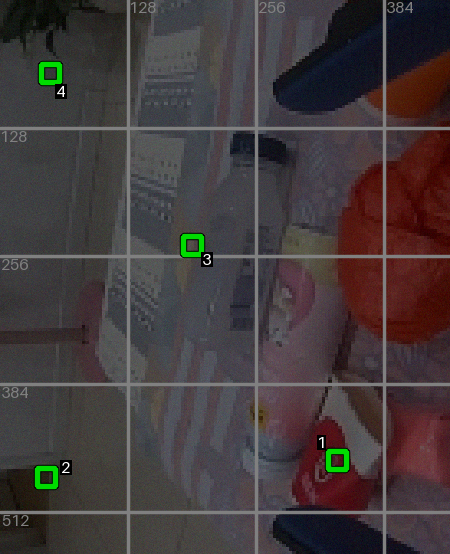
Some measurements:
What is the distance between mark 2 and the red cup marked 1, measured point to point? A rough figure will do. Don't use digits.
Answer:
Two hundred thirty-nine centimetres
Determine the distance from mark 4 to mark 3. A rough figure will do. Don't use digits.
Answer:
One hundred forty-two centimetres
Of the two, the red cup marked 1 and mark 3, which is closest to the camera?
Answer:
The red cup marked 1
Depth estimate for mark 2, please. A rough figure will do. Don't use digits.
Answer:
Two hundred twenty-three centimetres
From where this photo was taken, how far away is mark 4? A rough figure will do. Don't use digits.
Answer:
One hundred fifty-four centimetres
